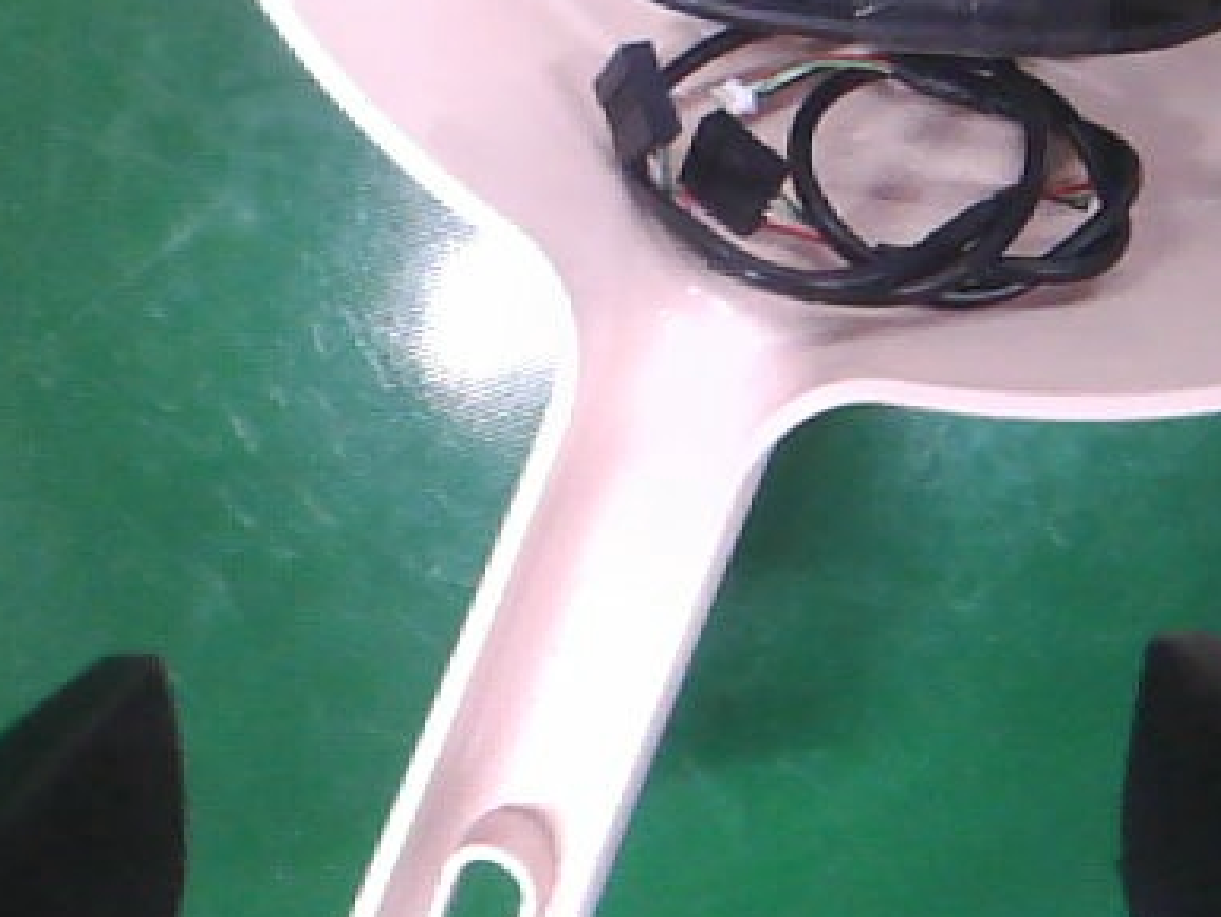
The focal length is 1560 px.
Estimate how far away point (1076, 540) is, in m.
0.26
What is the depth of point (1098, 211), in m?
0.22
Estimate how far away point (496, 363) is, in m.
0.28
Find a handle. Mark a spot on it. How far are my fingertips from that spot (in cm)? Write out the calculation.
Where the fingertips would meet: pixel (658, 750), depth: about 12.0 cm
Handle: pixel (607, 569), depth: about 20.6 cm
Ahead = object depth - fingertip depth = 20.6 - 12.0 = 8.6 cm
Right of the fingertips: about -0.7 cm
Down from the fingertips: about -0.2 cm
Distance = sqrt(ahead^2 + right^2 + down^2) = sqrt(8.6^2 + (-0.7)^2 + (-0.2)^2) = 8.6 cm
